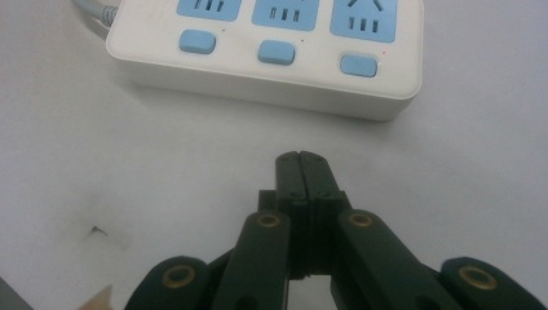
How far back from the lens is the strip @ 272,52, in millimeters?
That's 142 mm.
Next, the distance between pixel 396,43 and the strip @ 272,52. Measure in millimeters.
That's roughly 65 mm.
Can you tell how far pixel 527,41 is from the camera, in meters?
Pixel 527,41 sits about 0.179 m away.
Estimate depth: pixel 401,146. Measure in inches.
Maybe 6.3 in.
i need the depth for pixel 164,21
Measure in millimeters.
Around 151 mm.
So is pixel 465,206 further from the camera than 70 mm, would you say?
yes
